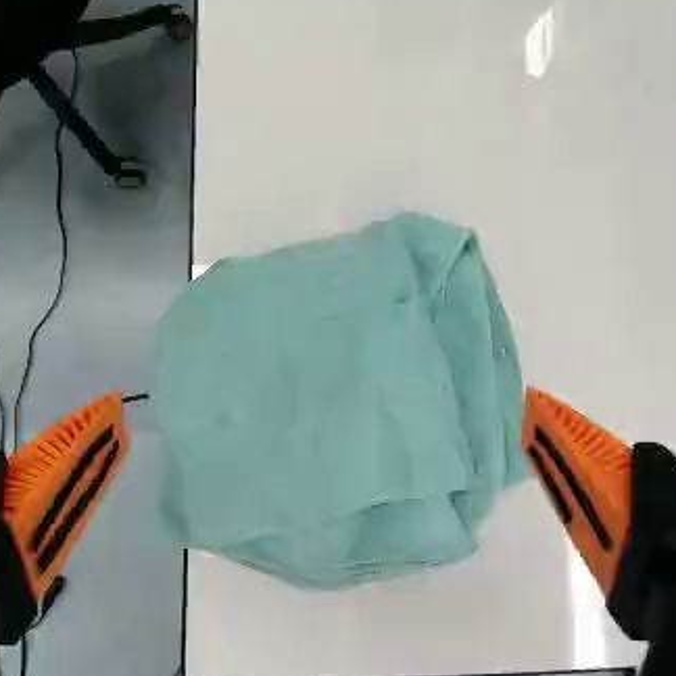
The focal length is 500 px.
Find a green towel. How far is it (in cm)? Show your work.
Pixel: (339, 389)
Opposite edges: (296, 246), (373, 579)
Span in the image = √((373 − 296)² + (579 − 246)²) = 342 px
Real span ≈ 20.6 cm
Distance from the camera = focal length × real span ÷ span in the image = 500 × 20.6 ÷ 342 = 30.1 cm
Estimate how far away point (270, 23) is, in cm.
36.4
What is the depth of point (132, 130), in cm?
118.4
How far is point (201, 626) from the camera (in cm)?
29.4
